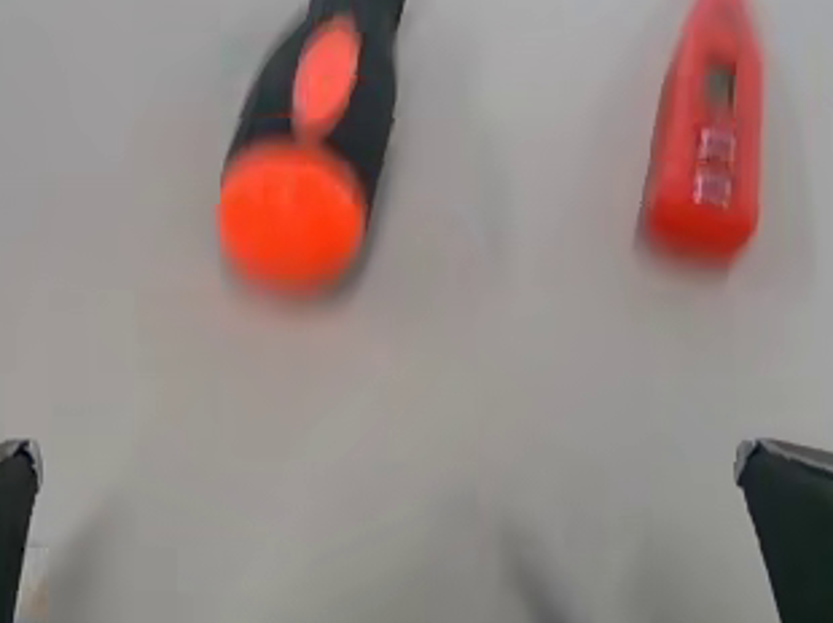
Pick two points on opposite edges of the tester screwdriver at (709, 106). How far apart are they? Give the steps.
Real size ≈ 1.8 cm
Opposite edges: (659, 105), (762, 109)
Apparent size = √((762 - 659)² + (109 - 105)²) = 103 px
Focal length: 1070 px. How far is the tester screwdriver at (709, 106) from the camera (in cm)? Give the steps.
Depth = focal length × real size / apparent size = 1070 × 1.8 / 103 = 18.7 cm
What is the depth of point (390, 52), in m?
0.19
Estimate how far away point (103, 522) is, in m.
0.14
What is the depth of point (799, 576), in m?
0.09
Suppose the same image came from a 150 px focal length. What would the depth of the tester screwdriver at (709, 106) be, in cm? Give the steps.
Depth = focal length × real size / apparent size = 150 × 1.8 / 103 = 2.6 cm
